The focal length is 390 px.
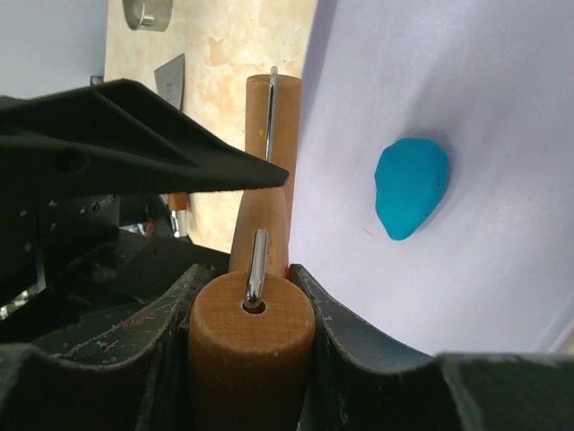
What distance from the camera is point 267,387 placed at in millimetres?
85

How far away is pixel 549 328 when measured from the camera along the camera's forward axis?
21.4 centimetres

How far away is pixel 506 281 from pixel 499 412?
222 millimetres

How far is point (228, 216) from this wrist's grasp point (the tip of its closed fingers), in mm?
302

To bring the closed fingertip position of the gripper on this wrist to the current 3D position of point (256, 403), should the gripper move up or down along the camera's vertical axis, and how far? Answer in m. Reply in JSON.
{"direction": "down", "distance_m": 0.021}

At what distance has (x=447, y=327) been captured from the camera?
25.9 cm

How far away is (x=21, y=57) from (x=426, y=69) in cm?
69.6

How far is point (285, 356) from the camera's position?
83 mm

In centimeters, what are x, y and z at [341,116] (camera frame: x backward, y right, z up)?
(-29.2, 4.0, 7.3)

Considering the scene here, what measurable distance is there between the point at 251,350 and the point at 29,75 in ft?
2.585

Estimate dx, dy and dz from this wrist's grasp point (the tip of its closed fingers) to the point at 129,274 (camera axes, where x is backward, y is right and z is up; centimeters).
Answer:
(-1.4, -5.3, -0.4)

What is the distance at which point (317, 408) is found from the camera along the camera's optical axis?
89 mm

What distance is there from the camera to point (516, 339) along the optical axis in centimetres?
22.8

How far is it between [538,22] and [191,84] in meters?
0.353

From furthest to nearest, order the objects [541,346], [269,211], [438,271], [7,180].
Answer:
[438,271] → [541,346] → [269,211] → [7,180]

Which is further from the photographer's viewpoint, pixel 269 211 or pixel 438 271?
pixel 438 271

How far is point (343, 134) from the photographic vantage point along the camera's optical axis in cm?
29.3

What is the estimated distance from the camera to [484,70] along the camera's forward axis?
21.4 centimetres

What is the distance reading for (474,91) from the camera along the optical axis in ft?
0.718

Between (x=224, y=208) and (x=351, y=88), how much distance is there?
0.720ft

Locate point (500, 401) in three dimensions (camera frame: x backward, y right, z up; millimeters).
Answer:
(-33, 17, -15)

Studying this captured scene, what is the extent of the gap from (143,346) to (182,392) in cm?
2.6

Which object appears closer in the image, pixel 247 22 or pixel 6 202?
pixel 6 202

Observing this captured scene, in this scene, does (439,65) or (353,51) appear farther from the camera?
(353,51)

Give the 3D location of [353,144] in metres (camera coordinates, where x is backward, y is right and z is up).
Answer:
(-0.288, 0.048, 0.052)

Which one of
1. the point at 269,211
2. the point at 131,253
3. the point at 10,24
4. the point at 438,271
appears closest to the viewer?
the point at 269,211

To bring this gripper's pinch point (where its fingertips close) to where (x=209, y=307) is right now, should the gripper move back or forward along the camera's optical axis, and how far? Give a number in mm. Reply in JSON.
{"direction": "back", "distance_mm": 58}
